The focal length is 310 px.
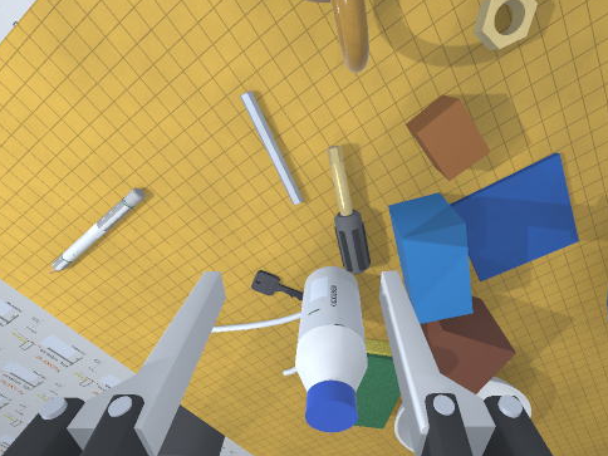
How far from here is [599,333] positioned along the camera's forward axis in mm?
278

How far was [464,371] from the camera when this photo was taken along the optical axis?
0.744 feet

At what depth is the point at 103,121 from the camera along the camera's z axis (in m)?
0.231

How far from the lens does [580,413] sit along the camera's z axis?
1.089 feet

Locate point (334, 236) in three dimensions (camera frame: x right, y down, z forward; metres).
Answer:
(0.026, 0.008, 0.255)

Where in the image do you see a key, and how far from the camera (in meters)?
[273, 285], 0.277 meters

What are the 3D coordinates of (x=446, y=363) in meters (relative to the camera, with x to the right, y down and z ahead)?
(0.109, 0.104, 0.225)

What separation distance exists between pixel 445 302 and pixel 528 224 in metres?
0.096

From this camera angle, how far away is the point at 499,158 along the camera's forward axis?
0.217 metres

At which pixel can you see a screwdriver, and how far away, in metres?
(348, 220), 0.226 metres

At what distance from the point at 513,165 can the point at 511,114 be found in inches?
1.39

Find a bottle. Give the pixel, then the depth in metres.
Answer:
(331, 348), 0.190 metres

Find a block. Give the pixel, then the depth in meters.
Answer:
[432, 256], 0.195 meters

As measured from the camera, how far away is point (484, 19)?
0.571 ft

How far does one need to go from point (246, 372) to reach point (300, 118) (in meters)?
0.265

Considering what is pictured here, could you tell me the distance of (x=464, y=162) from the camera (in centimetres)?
18.8

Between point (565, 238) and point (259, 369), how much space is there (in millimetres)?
310

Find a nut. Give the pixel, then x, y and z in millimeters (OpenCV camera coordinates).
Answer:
(518,23), at (122, -115, 176)

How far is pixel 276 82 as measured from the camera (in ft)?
0.687
